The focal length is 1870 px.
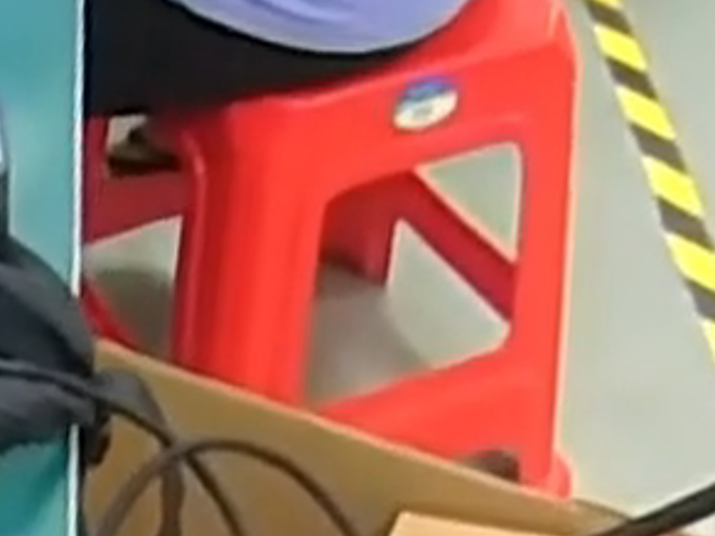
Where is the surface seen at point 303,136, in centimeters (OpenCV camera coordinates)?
(-4.1, -10.0, 144.3)

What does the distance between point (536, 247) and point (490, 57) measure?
249 mm

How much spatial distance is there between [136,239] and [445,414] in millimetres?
470

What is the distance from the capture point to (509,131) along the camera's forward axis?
1543mm

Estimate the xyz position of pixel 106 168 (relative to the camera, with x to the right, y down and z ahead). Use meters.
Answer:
(-0.246, -0.098, 1.841)

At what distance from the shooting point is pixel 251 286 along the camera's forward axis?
1.590 m

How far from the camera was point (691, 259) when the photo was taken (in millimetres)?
2277

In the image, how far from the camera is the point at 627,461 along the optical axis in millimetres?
2182

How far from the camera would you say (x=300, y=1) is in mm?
1347

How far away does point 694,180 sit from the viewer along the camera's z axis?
232.6 centimetres

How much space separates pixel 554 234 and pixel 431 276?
453 millimetres

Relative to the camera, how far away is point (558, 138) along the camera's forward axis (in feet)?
5.220

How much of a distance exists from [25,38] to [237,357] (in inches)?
24.98

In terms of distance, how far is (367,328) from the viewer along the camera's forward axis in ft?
6.916

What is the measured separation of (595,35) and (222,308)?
1.136m

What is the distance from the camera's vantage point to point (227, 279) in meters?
1.578

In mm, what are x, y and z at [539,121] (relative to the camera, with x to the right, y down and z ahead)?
(145, -119, 1565)
